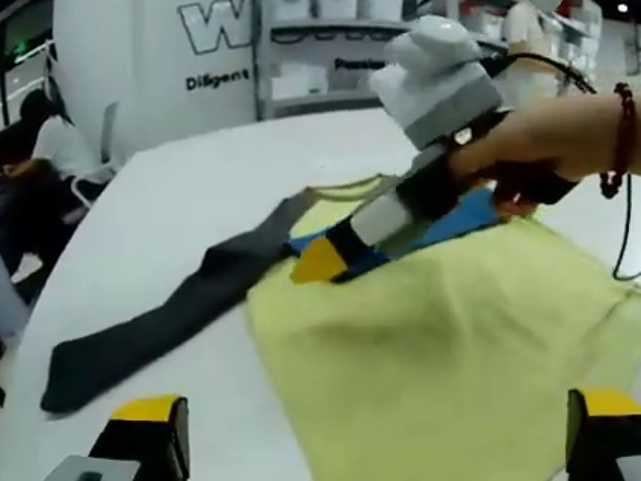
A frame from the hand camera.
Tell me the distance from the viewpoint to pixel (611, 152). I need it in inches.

About 5 inches.

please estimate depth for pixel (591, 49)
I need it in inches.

111 inches, roughly.

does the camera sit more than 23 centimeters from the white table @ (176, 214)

yes

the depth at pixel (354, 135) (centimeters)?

Close to 77 centimeters.

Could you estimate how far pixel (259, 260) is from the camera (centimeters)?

Depth: 31 centimeters.

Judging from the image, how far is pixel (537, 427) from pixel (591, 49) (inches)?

I get 216 inches.

